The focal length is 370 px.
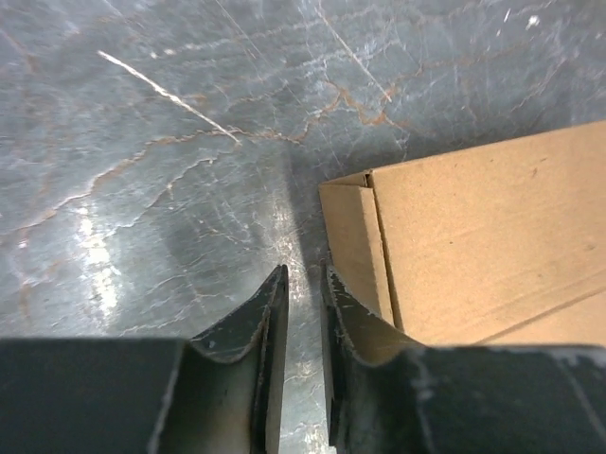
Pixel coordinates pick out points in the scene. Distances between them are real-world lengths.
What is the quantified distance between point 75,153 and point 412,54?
0.180 metres

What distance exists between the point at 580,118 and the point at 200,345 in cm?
30.8

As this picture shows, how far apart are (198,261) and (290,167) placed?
0.066 m

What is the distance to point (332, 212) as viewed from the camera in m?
0.184

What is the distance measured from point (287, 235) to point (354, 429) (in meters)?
0.139

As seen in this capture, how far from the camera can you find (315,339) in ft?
0.683

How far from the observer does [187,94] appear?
0.170 metres

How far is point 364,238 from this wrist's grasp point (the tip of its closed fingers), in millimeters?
31

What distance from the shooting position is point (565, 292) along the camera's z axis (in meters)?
0.193

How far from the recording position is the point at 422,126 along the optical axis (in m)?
0.218

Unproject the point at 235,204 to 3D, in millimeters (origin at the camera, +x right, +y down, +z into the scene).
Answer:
(-36, -11, 184)

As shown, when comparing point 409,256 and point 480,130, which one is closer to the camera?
point 409,256

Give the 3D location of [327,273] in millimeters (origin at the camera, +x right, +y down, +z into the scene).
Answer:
(7, 17, 134)

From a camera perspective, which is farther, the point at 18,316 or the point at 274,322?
the point at 18,316

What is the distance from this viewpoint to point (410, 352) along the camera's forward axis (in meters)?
0.033

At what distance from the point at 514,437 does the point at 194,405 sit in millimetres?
29

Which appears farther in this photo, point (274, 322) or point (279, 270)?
point (279, 270)

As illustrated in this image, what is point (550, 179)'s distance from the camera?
0.185 metres

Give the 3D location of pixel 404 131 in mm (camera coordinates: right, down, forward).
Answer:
(55, -55, 214)

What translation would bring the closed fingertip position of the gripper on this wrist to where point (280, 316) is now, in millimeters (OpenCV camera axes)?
(-5, 5, -48)

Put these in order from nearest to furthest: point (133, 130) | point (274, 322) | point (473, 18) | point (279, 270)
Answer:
1. point (274, 322)
2. point (279, 270)
3. point (133, 130)
4. point (473, 18)

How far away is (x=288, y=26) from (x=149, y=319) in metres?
0.158

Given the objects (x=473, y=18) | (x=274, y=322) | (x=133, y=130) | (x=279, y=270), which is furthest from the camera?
(x=473, y=18)

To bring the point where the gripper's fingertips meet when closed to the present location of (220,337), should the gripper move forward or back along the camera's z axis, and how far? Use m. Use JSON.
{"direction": "back", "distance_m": 0.070}

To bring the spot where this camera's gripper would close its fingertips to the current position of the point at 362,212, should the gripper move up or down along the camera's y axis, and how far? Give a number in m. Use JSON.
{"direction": "up", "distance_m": 0.026}

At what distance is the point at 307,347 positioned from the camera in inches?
8.13

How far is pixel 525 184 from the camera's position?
0.180 meters
